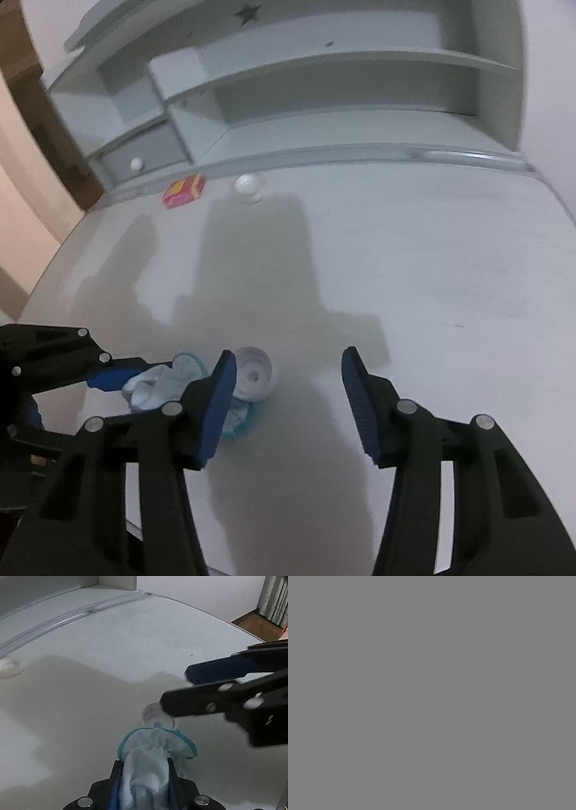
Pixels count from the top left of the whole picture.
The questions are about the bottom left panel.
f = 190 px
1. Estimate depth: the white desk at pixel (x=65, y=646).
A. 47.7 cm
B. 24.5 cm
B
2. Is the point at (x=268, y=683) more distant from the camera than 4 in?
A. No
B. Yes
A
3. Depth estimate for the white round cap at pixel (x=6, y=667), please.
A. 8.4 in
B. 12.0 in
A
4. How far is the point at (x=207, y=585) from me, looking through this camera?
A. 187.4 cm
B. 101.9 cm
B
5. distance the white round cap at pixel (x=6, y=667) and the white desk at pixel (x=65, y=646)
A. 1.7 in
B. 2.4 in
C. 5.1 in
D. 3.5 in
D
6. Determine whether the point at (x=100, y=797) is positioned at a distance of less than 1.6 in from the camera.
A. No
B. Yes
A
